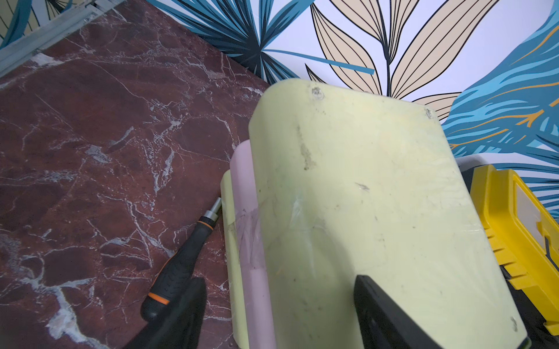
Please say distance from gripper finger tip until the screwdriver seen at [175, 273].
0.194m from the fingertips.

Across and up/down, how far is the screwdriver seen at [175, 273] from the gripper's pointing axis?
Move 0.123m left and 0.116m down.

